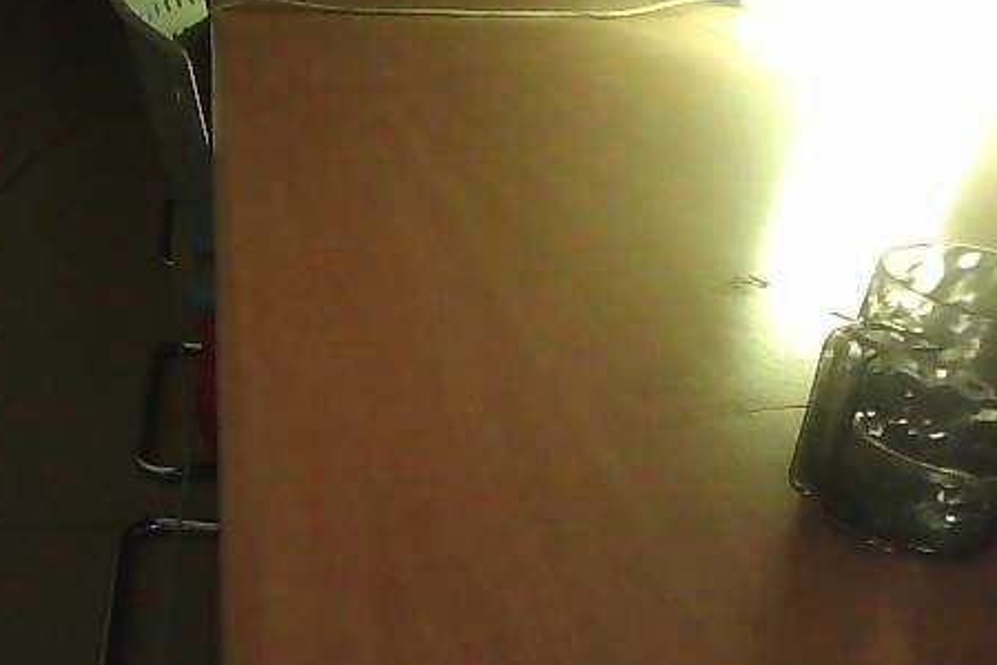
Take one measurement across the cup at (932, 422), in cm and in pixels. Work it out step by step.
Real size ≈ 12.2 cm
Edges: (898, 550), (981, 246)
Apparent size = sqrt((981 - 898)^2 + (550 - 246)^2) = 315 px
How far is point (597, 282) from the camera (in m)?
0.58
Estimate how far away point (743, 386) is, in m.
0.48
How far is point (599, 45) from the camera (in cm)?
123.2
